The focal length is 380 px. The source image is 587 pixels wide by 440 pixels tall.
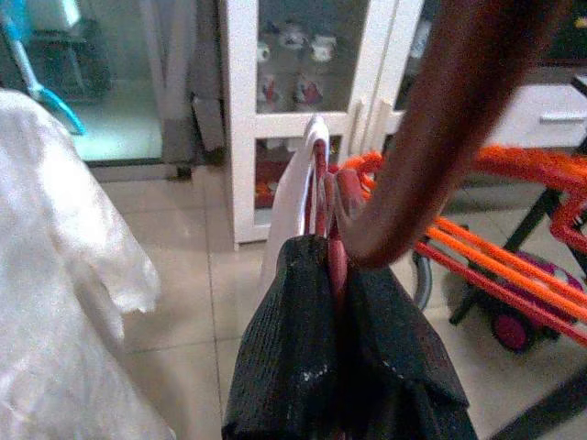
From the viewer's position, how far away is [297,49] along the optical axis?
2.680ft

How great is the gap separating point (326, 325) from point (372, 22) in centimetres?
84.9

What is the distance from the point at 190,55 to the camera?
0.972 meters

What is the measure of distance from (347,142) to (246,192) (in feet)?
0.981

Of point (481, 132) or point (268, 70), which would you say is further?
point (268, 70)

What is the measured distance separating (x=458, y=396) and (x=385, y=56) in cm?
88.5

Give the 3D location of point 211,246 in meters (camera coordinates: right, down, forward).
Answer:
(-0.253, 0.077, 1.127)

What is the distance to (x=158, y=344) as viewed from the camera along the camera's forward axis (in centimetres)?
89.3

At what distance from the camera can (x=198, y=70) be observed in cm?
98.0

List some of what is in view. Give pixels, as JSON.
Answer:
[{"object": "red hanger", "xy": [337, 274]}]

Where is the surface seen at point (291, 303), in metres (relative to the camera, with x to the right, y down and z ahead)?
(-0.001, 0.015, 0.065)

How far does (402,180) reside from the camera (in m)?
0.050

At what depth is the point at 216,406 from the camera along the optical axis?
2.663ft

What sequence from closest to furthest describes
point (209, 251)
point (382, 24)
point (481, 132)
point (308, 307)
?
point (481, 132) < point (308, 307) < point (382, 24) < point (209, 251)

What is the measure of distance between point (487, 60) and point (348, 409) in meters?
0.056

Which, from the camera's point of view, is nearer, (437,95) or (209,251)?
(437,95)

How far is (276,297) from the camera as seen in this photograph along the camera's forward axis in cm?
6.8

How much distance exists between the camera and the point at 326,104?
3.008ft
